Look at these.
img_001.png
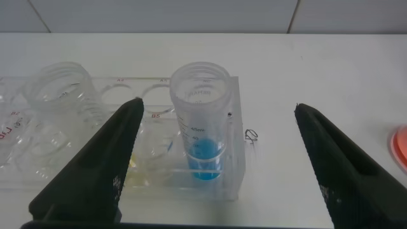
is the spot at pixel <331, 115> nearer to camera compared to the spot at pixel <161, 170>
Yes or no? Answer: no
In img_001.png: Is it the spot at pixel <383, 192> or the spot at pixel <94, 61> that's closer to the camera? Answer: the spot at pixel <383, 192>
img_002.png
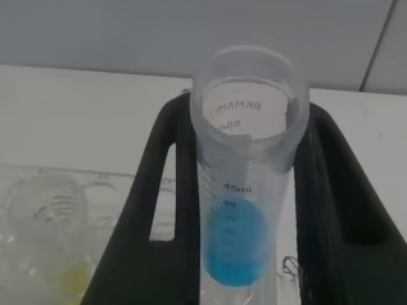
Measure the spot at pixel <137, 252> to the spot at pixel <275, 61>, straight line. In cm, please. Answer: 6.5cm
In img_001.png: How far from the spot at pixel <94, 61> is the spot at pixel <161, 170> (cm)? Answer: 21.0cm
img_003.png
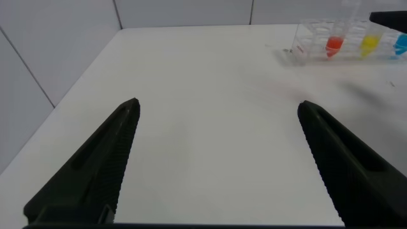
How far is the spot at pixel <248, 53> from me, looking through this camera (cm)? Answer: 46.9cm
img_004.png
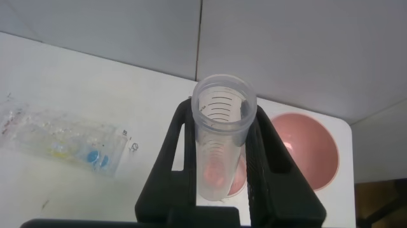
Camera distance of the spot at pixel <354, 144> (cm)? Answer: 59.6cm
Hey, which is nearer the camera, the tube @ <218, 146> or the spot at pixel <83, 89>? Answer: the tube @ <218, 146>
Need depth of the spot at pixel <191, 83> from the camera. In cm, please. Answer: 49.8cm
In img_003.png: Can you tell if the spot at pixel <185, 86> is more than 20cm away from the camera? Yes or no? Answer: yes
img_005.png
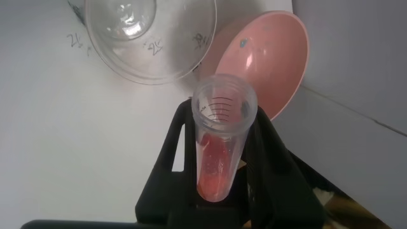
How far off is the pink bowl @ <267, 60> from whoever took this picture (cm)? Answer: 29.5cm
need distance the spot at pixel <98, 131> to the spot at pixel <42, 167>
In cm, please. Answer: 7.4cm
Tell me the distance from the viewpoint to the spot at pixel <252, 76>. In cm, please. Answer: 30.6cm
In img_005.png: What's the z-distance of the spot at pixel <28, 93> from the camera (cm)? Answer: 19.4cm
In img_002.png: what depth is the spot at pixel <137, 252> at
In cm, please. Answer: 7.9cm
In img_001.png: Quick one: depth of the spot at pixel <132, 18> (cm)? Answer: 32.4cm
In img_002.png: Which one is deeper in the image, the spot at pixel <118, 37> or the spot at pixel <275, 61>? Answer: the spot at pixel <118, 37>
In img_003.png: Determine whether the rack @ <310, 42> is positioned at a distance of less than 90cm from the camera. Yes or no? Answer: yes
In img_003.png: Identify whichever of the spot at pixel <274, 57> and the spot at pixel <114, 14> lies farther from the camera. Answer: the spot at pixel <114, 14>
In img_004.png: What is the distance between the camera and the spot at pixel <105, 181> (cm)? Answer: 40.0cm
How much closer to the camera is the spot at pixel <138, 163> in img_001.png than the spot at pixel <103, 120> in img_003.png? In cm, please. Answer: 12.4cm
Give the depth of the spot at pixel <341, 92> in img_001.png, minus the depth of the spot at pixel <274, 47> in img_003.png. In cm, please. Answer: -23.7cm
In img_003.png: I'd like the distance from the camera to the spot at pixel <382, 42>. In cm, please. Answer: 44.7cm
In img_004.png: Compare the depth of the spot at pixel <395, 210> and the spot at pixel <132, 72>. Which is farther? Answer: the spot at pixel <395, 210>
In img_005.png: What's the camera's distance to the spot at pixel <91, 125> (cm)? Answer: 24.1cm
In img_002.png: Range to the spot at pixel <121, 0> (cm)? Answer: 36.0cm
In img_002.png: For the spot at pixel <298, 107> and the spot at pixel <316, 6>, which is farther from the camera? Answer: the spot at pixel <316, 6>
